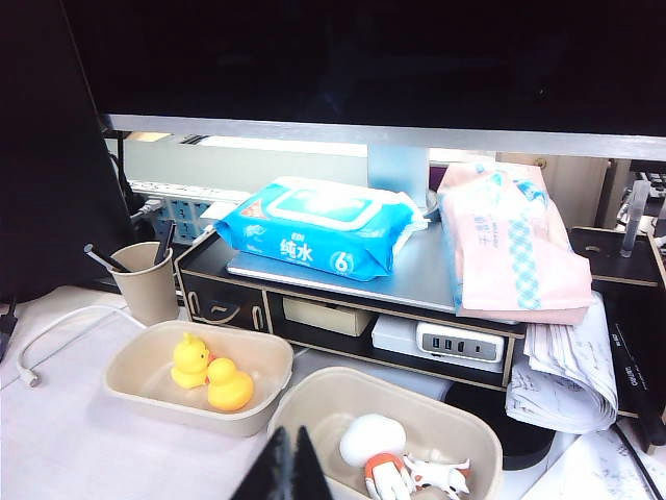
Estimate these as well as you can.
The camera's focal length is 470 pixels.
[request] How much is the distance from the spot at 190,471 to the spot at 405,160?
A) 221 millimetres B) 683 millimetres C) 389 millimetres
[reply] C) 389 millimetres
[request] depth from camera for the spot at 190,471
A) 222 millimetres B) 115 millimetres C) 431 millimetres
[reply] C) 431 millimetres
[request] Can you tell how far the spot at 357,278 is from the camera?
A) 281 millimetres B) 465 millimetres
[reply] B) 465 millimetres
